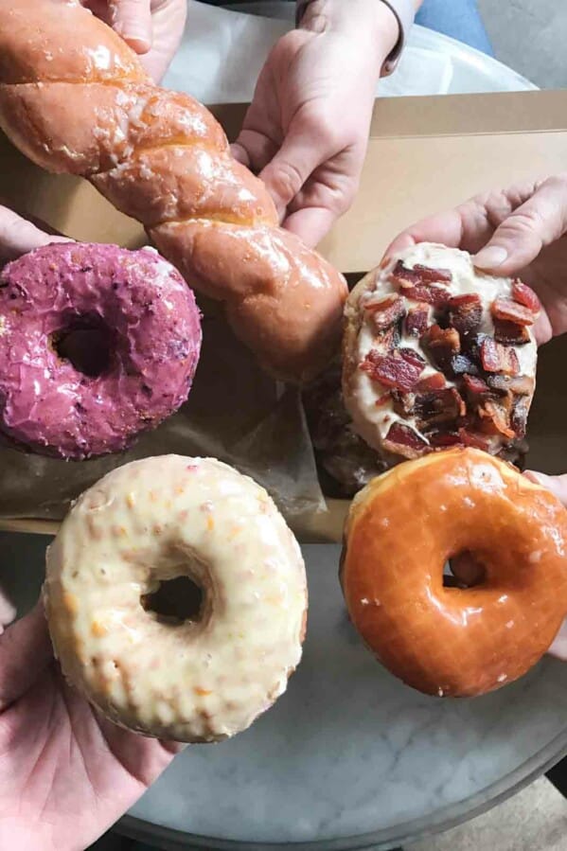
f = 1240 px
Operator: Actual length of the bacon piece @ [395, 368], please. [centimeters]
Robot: 2
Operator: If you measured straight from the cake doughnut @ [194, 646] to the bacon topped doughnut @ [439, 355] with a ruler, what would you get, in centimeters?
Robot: 14
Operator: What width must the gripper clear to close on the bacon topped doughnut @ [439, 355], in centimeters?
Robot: 8
